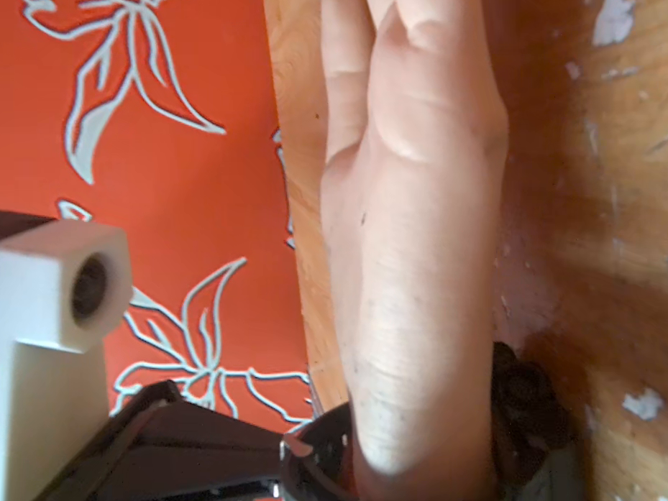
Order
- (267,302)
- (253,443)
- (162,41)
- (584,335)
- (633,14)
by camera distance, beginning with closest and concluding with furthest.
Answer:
(633,14) → (584,335) → (253,443) → (162,41) → (267,302)

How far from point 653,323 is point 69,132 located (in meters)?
0.679

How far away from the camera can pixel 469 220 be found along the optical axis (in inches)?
3.50

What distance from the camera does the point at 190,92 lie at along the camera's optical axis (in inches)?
25.63

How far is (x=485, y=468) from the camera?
98 mm

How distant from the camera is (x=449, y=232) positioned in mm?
89

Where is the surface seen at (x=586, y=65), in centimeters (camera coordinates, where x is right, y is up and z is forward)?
(5.5, 3.7, 9.8)

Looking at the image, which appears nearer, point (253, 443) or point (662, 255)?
point (662, 255)

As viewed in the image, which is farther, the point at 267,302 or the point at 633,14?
the point at 267,302

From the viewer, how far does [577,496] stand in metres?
0.116

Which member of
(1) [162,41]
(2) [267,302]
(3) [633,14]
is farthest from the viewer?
(2) [267,302]

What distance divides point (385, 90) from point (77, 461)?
15.3 cm

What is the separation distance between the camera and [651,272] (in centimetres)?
8.7

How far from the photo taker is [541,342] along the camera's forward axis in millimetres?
129

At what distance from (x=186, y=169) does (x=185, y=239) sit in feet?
0.284

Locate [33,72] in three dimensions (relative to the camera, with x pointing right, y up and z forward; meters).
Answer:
(-0.334, 0.189, 0.620)

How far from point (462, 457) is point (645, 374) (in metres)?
0.042

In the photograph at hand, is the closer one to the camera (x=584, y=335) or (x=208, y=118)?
(x=584, y=335)

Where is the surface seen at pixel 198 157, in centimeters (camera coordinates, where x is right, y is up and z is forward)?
(-16.8, 11.2, 66.8)

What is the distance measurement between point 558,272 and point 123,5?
647 millimetres

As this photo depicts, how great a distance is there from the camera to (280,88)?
0.567 m

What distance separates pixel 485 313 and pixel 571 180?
0.132 feet

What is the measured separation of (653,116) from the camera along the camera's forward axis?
8.2cm
